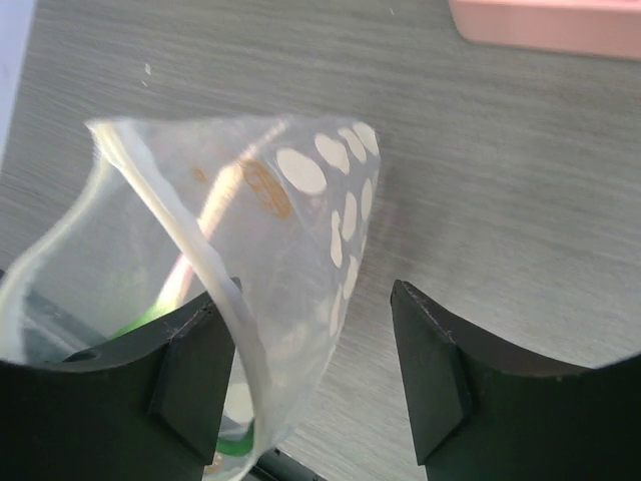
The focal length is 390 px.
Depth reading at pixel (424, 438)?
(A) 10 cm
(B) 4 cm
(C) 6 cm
(A) 10 cm
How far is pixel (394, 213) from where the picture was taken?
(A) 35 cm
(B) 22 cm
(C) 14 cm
(A) 35 cm
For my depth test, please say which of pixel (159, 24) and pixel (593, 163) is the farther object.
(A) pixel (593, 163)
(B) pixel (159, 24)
(B) pixel (159, 24)
